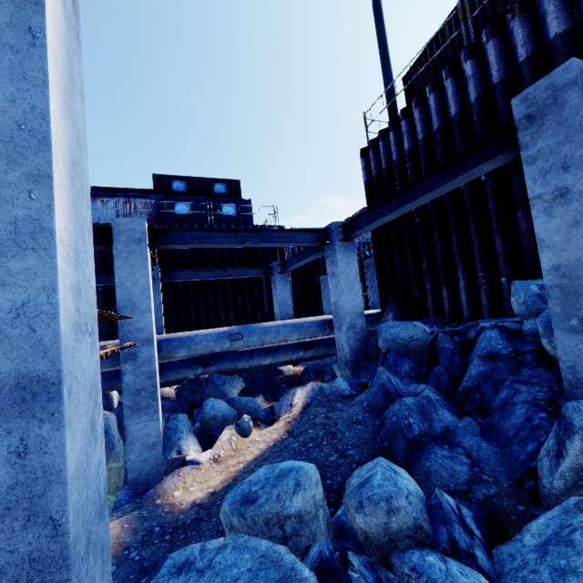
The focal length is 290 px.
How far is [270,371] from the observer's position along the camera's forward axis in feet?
35.0

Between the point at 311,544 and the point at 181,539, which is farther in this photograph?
the point at 181,539

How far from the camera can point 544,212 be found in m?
3.32

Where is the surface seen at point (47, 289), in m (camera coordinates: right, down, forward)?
(-0.98, -0.01, 1.17)

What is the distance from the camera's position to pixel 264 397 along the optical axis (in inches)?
365

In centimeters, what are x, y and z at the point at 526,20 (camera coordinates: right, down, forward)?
(441, -507, 545)

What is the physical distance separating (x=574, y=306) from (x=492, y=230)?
372 centimetres

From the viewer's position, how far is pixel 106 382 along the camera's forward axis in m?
7.57

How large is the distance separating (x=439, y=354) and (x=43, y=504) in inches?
231

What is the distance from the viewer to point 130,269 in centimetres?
577

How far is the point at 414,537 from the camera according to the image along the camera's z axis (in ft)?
6.84

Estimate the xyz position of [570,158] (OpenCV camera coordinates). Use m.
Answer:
(2.94, -1.40, 3.07)

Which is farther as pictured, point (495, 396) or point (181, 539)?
point (495, 396)

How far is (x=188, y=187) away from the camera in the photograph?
20.9m

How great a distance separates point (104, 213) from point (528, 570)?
65.5ft

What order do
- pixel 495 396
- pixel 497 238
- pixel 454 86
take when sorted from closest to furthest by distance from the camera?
pixel 495 396 → pixel 497 238 → pixel 454 86

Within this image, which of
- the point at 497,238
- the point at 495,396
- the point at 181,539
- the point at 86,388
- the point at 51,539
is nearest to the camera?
the point at 51,539

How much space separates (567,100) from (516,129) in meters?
0.49

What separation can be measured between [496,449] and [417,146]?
763cm

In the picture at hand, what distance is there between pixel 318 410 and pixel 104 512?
4251mm

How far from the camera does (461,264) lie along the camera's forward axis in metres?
7.00

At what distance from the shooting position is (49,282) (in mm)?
1179

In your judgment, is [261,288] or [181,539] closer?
[181,539]
